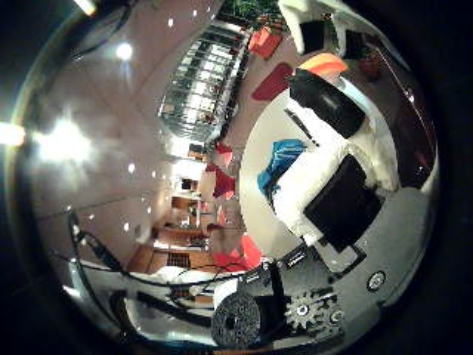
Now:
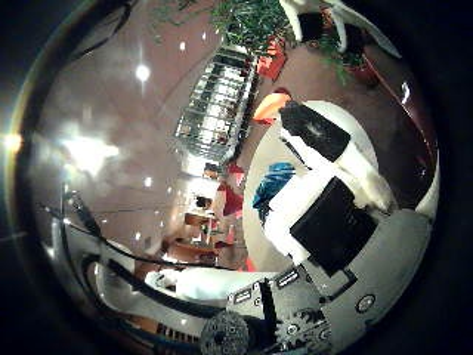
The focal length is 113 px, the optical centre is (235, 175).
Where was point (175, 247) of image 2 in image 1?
[164, 233]
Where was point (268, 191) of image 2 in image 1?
[277, 169]
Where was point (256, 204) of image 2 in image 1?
[268, 184]
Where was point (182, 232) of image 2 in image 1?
[170, 216]
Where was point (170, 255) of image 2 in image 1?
[161, 240]
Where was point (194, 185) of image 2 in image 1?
[179, 167]
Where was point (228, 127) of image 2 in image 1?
[213, 106]
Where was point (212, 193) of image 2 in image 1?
[197, 174]
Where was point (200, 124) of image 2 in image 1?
[184, 103]
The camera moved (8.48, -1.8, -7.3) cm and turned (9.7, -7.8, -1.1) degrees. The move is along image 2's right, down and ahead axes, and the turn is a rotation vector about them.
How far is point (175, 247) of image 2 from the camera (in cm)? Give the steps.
In image 1: (164, 233)
Lens distortion: too large to triangulate
Depth by eye ≈ 395.4 cm
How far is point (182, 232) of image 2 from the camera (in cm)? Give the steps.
In image 1: (170, 216)
Lens distortion: too large to triangulate
Depth by eye ≈ 511.9 cm
